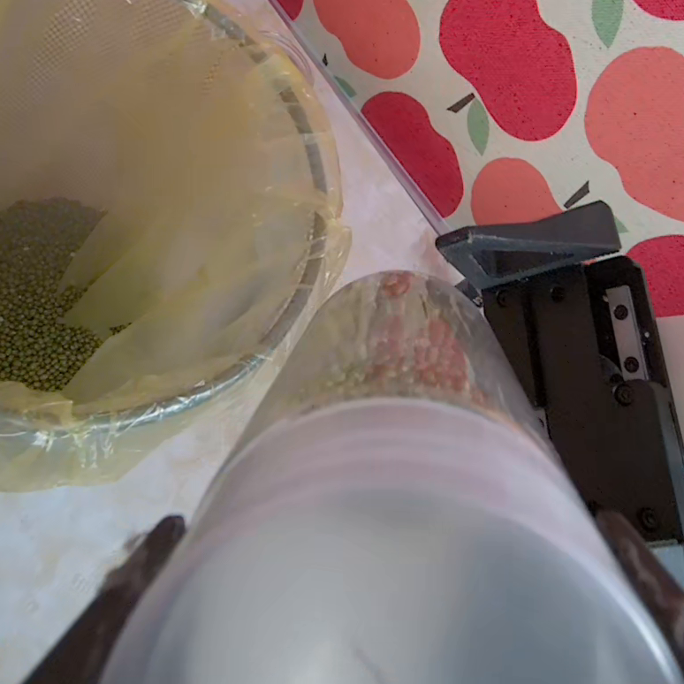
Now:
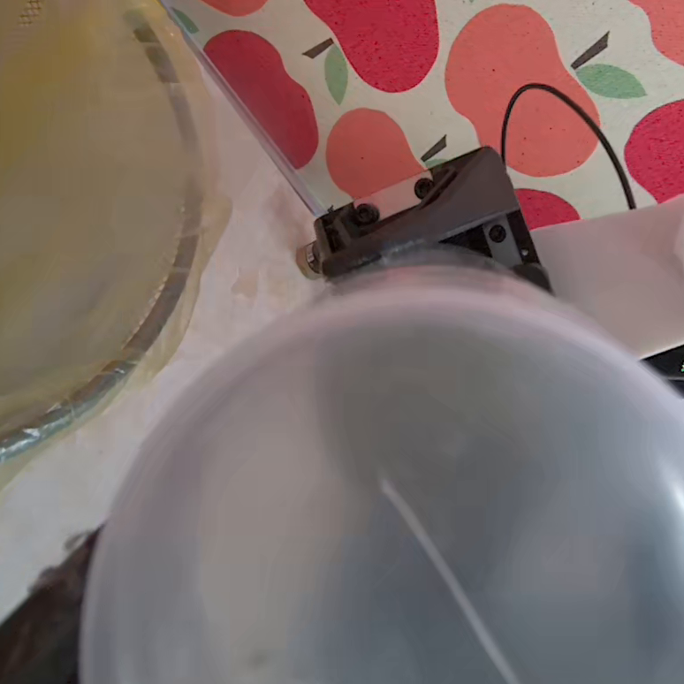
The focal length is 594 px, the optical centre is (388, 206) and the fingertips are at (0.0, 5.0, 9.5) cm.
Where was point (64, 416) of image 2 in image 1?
[207, 391]
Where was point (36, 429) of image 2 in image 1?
[186, 398]
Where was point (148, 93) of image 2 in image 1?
[288, 142]
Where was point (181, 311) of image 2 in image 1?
[303, 320]
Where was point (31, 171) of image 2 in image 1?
[202, 208]
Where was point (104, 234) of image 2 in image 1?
[251, 257]
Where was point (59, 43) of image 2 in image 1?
[225, 108]
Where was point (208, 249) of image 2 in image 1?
[331, 271]
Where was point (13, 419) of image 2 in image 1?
[172, 389]
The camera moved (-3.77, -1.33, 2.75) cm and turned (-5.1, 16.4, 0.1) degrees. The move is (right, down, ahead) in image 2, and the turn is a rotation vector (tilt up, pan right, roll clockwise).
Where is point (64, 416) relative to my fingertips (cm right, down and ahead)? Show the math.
Match in image 1: (207, 391)
Lens distortion: small
Without the rotation = (207, 391) rotated by (5.1, -16.4, -0.1) degrees = (5, 356)
Parallax in y = 356 - 416 = -60 px
Pixels from centre = 356 - 206 = 150 px
Depth = (focal length * move down - pixels from centre * move ahead) / parallax = (594 * (-1.33) - 150 * 2.75) / (-60) = (-790.02 - 412.5) / (-60) = -1202.52 / (-60) = 20.0 cm
Right of the camera ≈ -10.9 cm
Down from the camera ≈ 6.6 cm
Offset = (right, down, depth) - fingertips = (-10.9, 6.6, 20.0) - (0.0, 5.0, 9.5) = (-10.9, 1.6, 10.5) cm
Between the fingers? no
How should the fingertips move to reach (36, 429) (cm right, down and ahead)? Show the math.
Match in image 1: (186, 398)
Lens distortion: small
Without the rotation = (186, 398) rotated by (5.1, -16.4, -0.1) degrees = (-21, 366)
Parallax in y = 366 - 429 = -63 px
Pixels from centre = 366 - 206 = 160 px
Depth = (focal length * move down - pixels from centre * move ahead) / parallax = (594 * (-1.33) - 160 * 2.75) / (-63) = (-790.02 - 440) / (-63) = -1230.02 / (-63) = 19.5 cm
Right of the camera ≈ -11.6 cm
Down from the camera ≈ 6.8 cm
Offset = (right, down, depth) - fingertips = (-11.6, 6.8, 19.5) - (0.0, 5.0, 9.5) = (-11.6, 1.8, 10.0) cm
Between the fingers? no
